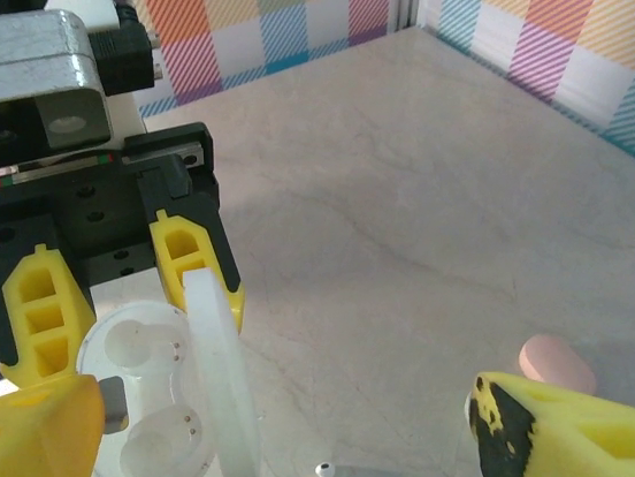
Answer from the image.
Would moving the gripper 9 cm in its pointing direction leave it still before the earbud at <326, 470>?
Yes.
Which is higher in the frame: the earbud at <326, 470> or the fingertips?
The fingertips.
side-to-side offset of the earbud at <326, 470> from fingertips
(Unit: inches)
1.4 in right.
